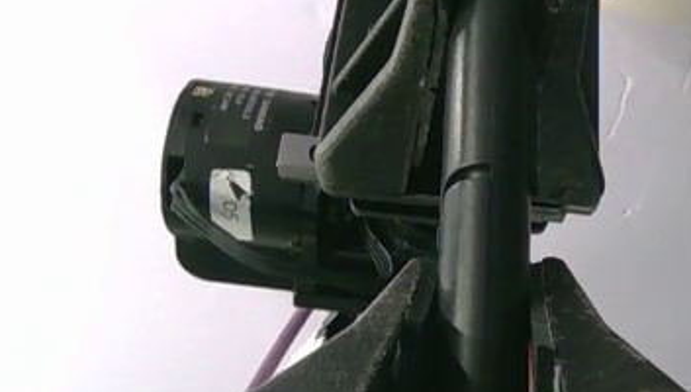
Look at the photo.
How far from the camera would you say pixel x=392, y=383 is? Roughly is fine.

10 cm, roughly.

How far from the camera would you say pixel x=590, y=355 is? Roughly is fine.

9 cm, roughly.

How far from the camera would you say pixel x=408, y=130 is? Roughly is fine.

17 cm, roughly.

